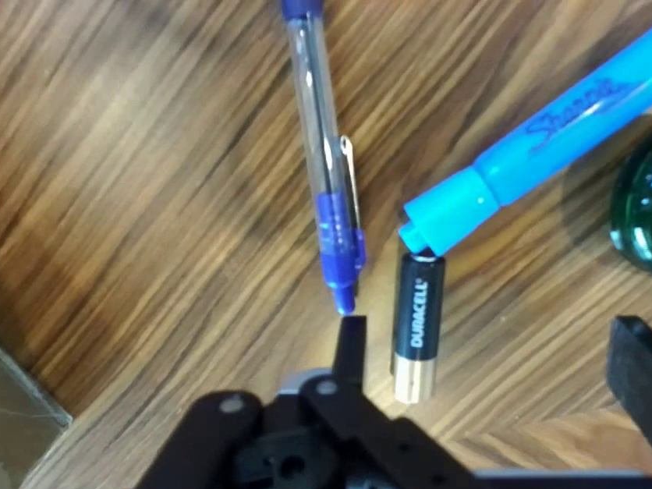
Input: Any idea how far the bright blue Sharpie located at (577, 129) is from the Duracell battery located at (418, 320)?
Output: Roughly 7.3cm in a straight line.
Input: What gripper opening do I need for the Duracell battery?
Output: About 1.5cm, judging by the image.
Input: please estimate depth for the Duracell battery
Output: It's roughly 18.2cm from the lens.
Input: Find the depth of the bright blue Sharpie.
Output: Looks like 16.0cm.
